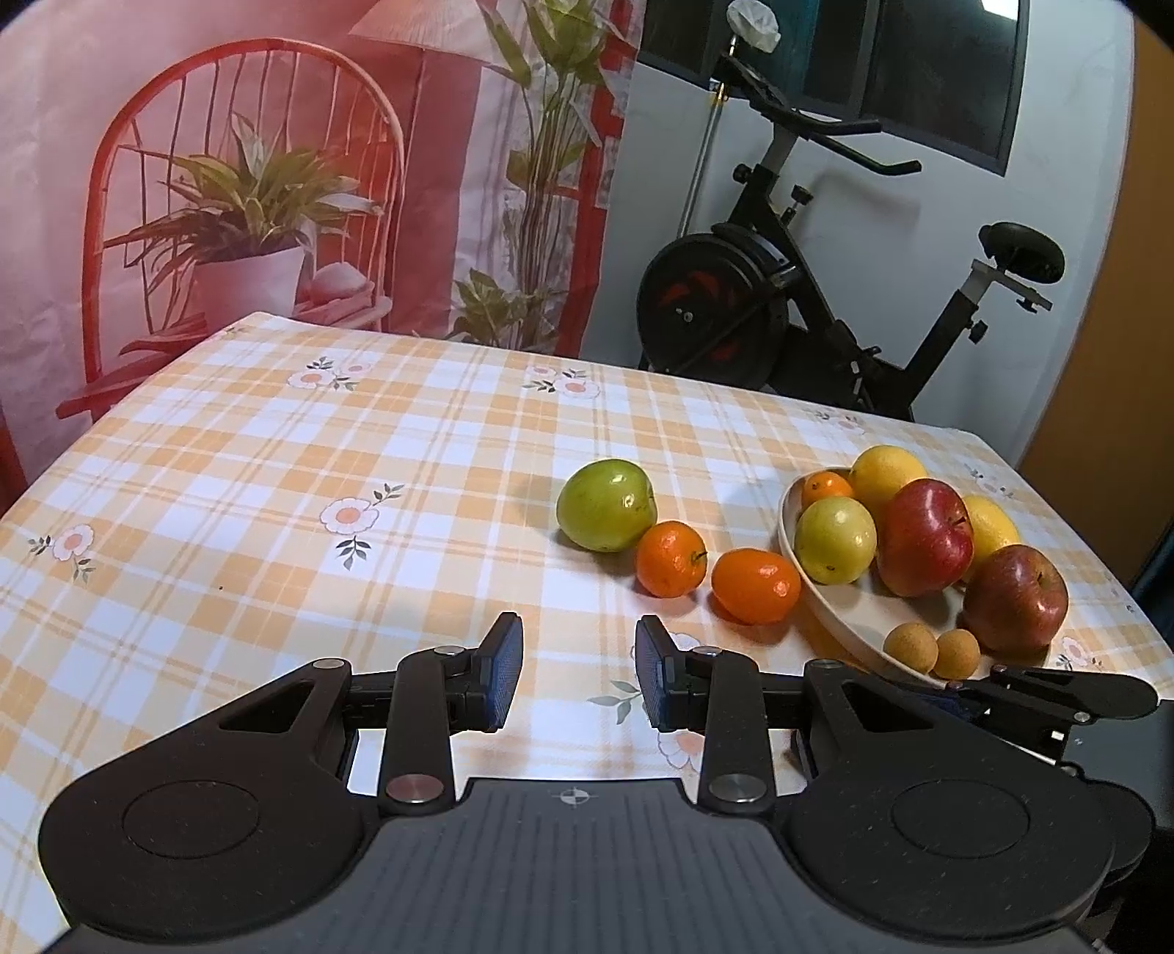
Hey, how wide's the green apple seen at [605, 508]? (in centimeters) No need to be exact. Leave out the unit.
5
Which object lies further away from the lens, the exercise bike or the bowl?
exercise bike
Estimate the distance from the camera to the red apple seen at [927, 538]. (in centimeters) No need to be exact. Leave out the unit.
24
